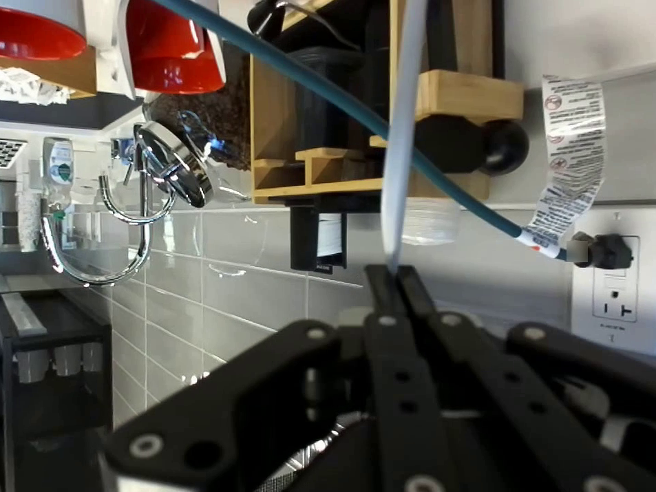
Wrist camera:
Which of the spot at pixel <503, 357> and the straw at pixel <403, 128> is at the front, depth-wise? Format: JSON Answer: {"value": "spot at pixel <503, 357>"}
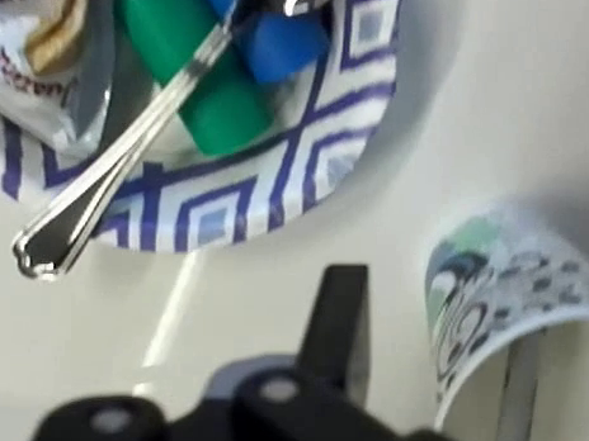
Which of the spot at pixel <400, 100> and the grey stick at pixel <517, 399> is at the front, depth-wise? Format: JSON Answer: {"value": "grey stick at pixel <517, 399>"}
